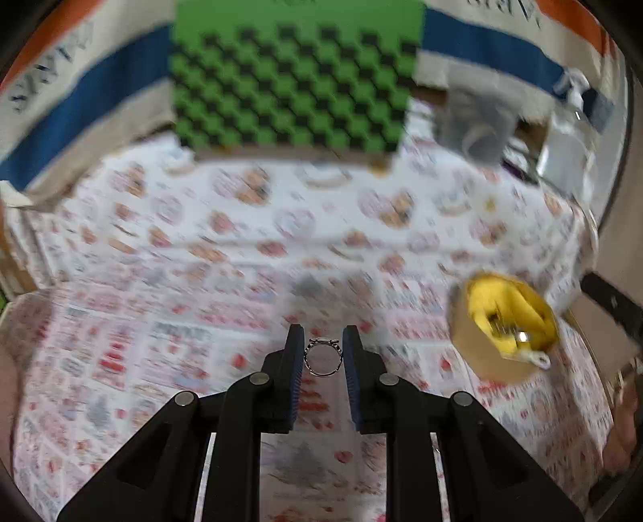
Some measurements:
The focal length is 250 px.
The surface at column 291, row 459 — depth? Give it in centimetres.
about 12.6 cm
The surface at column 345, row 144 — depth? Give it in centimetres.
about 16.2 cm
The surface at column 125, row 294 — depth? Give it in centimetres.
about 21.3 cm
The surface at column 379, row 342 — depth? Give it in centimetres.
about 20.5 cm
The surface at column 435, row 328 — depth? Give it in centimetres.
about 22.1 cm
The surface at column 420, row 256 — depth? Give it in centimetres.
about 25.8 cm
